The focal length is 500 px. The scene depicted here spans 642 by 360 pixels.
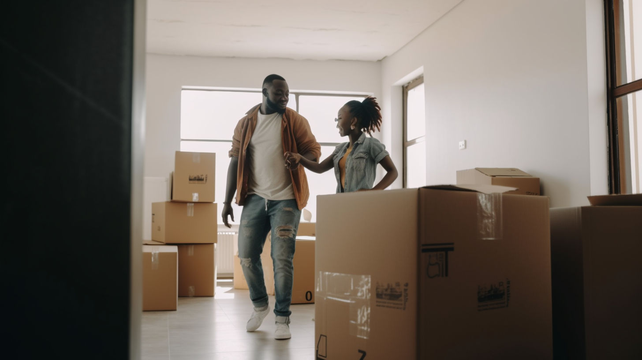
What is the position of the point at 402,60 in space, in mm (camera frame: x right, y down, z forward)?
(963, -1404, 5883)

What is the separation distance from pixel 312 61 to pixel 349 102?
4079 millimetres

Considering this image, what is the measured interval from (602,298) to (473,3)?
3.82m

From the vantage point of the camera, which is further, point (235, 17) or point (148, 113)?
point (148, 113)

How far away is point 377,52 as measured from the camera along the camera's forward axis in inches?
242

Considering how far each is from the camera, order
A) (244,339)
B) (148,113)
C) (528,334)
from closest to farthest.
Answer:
(528,334) < (244,339) < (148,113)

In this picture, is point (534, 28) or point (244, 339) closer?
point (244, 339)

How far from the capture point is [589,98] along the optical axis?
3084 millimetres

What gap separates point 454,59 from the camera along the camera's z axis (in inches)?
186

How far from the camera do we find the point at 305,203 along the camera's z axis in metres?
2.41

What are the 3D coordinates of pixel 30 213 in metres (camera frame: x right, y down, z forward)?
(-0.20, 0.02, 0.34)

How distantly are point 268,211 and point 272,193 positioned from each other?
9cm

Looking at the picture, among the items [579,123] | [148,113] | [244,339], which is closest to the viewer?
[244,339]

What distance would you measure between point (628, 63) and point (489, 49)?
1.26m

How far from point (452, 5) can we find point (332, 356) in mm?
4308

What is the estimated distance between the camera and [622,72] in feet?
10.2

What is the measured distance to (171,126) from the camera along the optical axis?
19.4 ft

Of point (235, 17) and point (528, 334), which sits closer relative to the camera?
point (528, 334)

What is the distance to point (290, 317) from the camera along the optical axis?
2875mm

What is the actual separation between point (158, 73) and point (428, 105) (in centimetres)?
319

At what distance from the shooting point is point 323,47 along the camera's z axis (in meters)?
5.88

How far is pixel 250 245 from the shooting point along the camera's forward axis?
2.38 meters

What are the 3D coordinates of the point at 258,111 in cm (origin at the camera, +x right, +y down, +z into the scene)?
(-32, -35, 259)
